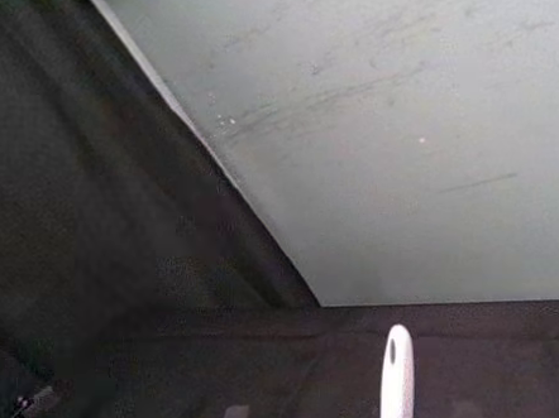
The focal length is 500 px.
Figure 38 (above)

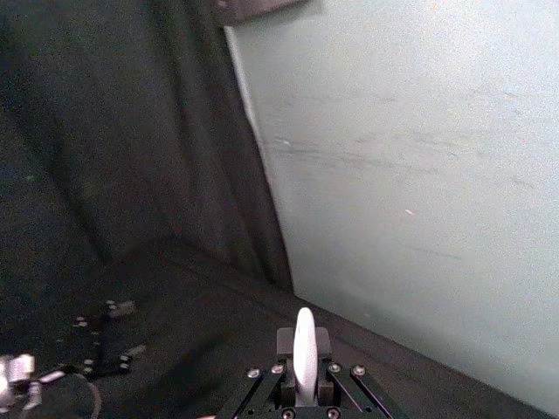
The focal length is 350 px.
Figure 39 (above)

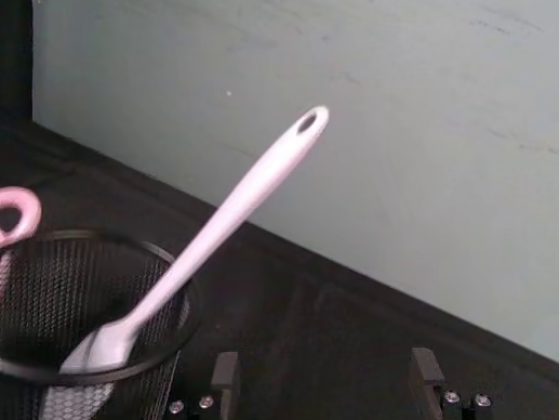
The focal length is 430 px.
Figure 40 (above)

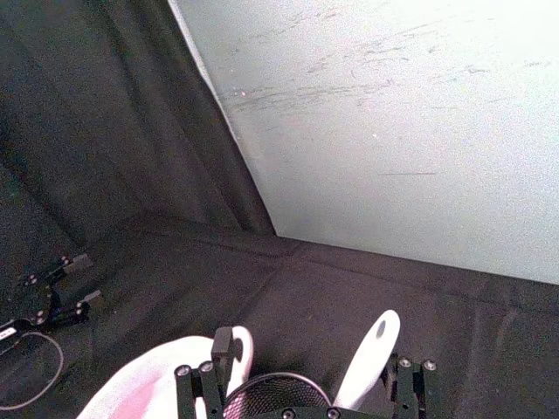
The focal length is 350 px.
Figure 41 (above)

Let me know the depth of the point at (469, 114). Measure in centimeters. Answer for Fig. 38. 65.5 cm
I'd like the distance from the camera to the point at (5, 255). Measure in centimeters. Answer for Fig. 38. 87.4 cm
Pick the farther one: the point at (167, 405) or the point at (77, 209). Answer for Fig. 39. the point at (77, 209)
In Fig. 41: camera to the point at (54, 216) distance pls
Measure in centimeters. 82.6 cm
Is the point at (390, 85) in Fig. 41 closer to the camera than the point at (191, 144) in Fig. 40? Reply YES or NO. YES
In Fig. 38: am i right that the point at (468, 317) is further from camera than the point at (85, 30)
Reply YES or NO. NO
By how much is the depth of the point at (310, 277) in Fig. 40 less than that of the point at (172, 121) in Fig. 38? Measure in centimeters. 54.5 cm
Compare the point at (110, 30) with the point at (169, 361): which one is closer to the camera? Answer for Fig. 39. the point at (169, 361)
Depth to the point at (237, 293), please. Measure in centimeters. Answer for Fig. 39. 67.5 cm
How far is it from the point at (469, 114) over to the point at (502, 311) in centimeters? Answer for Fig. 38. 33.8 cm
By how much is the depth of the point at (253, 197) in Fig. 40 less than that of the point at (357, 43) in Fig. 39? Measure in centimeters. 47.0 cm
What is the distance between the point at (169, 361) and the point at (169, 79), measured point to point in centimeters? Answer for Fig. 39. 64.1 cm
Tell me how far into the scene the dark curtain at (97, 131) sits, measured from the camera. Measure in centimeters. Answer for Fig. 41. 83.8 cm
